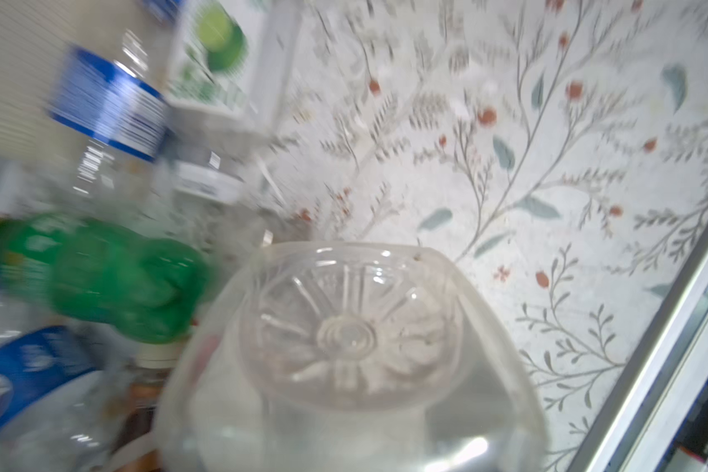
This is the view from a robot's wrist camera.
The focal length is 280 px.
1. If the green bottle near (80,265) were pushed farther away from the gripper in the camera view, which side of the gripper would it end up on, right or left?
left
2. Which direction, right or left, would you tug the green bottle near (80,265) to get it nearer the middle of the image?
right
